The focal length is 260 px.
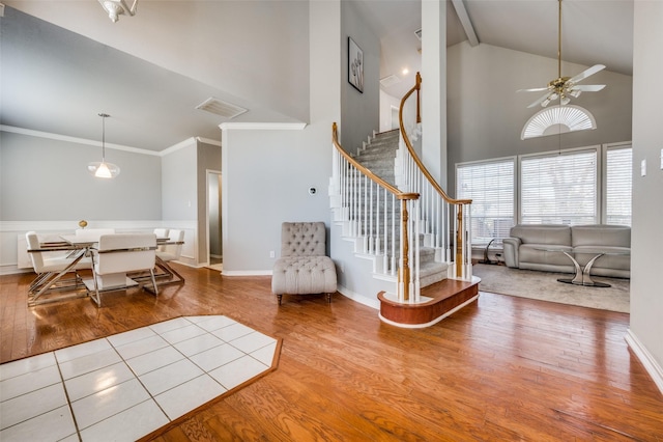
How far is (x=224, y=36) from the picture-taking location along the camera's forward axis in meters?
3.35

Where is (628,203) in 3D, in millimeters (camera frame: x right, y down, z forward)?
(5266, -303, 4676)

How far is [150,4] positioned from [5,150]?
4.44m

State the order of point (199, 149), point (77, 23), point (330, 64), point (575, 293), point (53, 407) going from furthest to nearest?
1. point (199, 149)
2. point (330, 64)
3. point (575, 293)
4. point (77, 23)
5. point (53, 407)

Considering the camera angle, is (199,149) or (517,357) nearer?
(517,357)

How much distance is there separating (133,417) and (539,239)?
247 inches

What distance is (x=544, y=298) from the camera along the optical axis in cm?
328

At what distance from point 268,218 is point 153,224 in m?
3.61

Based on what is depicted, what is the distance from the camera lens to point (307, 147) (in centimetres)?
462

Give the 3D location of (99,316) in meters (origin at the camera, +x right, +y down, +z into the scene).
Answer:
(-2.42, 1.00, 2.75)

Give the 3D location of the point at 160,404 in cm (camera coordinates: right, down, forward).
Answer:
(-95, 102, 146)

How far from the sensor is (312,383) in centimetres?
164

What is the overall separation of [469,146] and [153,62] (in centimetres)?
630

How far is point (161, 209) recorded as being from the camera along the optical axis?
647 cm

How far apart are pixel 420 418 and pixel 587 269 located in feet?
13.9

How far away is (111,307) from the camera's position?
3.05 meters

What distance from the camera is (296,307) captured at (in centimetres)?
302

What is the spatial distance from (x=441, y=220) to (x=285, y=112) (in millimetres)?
2889

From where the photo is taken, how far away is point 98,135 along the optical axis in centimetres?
513

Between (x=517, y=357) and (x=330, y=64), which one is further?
(x=330, y=64)

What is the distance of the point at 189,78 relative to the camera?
9.98 ft

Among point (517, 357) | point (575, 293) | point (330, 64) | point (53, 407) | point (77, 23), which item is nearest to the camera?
point (53, 407)

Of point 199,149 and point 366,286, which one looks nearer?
point 366,286
